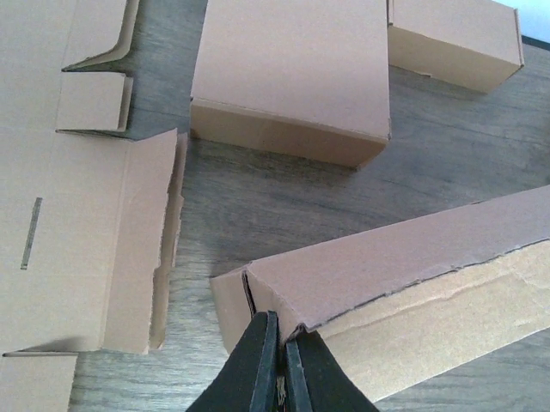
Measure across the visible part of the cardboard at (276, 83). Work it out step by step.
Real span ~ 18.5 cm
Endpoints: (192, 83), (388, 83)
Apparent span = 388 - 192 = 196 px
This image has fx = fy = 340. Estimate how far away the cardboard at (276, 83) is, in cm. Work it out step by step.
Distance = focal length * real span / apparent span = 340 * 18.5 / 196 = 32.1 cm
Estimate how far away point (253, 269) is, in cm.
11.7
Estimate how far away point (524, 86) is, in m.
0.47
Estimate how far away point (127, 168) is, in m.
0.30
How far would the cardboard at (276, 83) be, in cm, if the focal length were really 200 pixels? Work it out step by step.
Distance = focal length * real span / apparent span = 200 * 18.5 / 196 = 18.9 cm
